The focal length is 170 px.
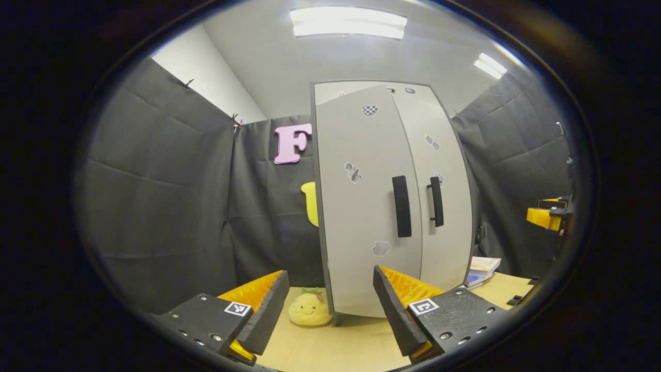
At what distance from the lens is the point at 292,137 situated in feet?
4.131

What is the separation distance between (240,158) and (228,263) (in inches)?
35.65

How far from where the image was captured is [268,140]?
4.042 ft

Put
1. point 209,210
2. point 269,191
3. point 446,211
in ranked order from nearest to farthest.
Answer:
point 446,211 < point 209,210 < point 269,191

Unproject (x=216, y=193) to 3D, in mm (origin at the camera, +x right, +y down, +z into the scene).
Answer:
(-772, 39, 925)

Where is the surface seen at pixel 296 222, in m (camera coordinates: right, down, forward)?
(-0.241, 0.267, 1.104)

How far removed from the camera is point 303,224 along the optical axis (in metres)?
1.102

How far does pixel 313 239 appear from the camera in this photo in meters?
1.080

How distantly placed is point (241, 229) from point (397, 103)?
1.291 metres

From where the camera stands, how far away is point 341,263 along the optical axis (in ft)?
1.682

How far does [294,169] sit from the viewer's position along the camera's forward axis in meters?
1.205

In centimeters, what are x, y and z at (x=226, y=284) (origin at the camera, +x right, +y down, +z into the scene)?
(-68.5, 71.4, 74.2)

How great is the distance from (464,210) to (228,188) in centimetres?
143.0

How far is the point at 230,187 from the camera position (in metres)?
1.093

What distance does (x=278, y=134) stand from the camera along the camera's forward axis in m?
1.252

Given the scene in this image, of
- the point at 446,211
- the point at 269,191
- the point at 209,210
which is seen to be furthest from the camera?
the point at 269,191

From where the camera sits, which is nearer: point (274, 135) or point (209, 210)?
point (209, 210)

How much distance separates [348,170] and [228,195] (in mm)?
991

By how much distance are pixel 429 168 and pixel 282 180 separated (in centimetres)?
97.2

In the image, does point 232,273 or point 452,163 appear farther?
point 232,273

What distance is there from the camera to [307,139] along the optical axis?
4.127ft

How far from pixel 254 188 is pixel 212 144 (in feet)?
1.657
